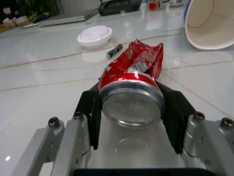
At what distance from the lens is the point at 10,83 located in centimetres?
24.4

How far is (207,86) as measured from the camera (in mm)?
151

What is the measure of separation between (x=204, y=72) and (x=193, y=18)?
161 mm

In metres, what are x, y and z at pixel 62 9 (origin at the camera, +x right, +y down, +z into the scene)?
(-1.143, -1.303, 2.593)

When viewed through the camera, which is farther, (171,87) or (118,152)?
(171,87)

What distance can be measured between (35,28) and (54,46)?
443mm

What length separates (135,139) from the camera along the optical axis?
0.386ft

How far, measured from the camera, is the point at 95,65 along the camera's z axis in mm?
239

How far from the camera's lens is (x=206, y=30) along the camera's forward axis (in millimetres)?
254

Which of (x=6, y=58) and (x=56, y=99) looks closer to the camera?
(x=56, y=99)

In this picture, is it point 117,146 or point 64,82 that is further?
point 64,82

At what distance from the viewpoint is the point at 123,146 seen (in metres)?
0.115

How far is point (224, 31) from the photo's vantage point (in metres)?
0.216

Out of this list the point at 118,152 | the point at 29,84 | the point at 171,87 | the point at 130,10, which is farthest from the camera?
the point at 130,10

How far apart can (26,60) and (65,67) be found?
0.498 feet

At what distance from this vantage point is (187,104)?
0.311 ft

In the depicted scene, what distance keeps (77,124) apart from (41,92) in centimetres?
15.6

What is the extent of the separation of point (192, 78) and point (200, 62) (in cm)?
4.4

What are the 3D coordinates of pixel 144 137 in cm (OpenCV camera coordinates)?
(3.0, 3.7, 11.8)

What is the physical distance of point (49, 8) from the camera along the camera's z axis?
240.3 centimetres

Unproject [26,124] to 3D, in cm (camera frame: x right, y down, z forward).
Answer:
(-11.6, 3.6, 15.5)

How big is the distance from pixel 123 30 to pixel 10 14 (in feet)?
6.472

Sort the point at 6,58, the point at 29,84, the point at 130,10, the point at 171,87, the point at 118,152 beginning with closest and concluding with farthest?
the point at 118,152 < the point at 171,87 < the point at 29,84 < the point at 6,58 < the point at 130,10
